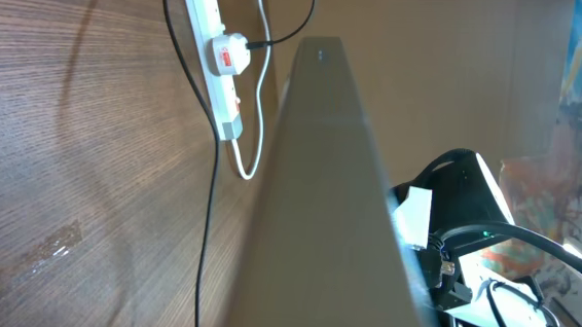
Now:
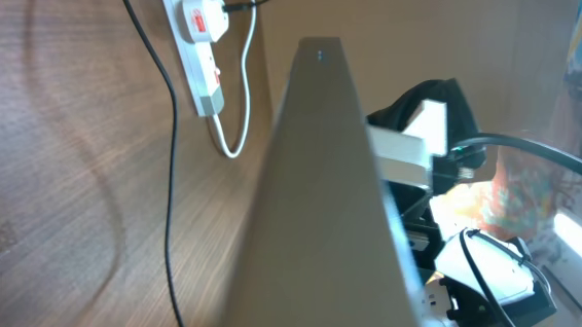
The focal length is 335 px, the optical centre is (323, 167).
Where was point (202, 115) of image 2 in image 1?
[222, 139]
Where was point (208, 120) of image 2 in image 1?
[227, 144]
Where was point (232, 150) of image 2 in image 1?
[247, 172]
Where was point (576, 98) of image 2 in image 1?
[576, 128]
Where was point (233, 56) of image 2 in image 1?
[251, 87]
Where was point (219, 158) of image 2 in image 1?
[236, 180]
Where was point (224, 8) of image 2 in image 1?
[247, 46]
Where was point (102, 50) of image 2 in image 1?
[148, 82]
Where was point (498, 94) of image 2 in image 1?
[496, 123]
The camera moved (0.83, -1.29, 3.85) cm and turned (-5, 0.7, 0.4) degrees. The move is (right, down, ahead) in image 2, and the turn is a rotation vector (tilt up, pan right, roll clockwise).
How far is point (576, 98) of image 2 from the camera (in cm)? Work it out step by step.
In image 1: (576, 128)
Lens distortion: small
With the camera's turn undone = (576, 128) rotated by (5, -0.7, -0.4) degrees = (573, 97)
Disparity in x = 573 - 576 = -3 px, too small to triangulate
Depth by eye ~ 236.1 cm
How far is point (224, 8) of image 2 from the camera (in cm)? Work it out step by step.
In image 1: (247, 46)
Lens distortion: small
With the camera's turn undone = (247, 46) rotated by (5, -0.7, -0.4) degrees = (239, 12)
Disparity in x = 239 - 224 = 15 px
Pixels from centre = 239 - 323 = -84 px
Depth = (focal length * move right - pixels from centre * move ahead) / disparity = (335 * 0.83 - (-84) * 3.85) / 15 = (278.05 - (-323.4)) / 15 = 601.45 / 15 = 40.1 cm
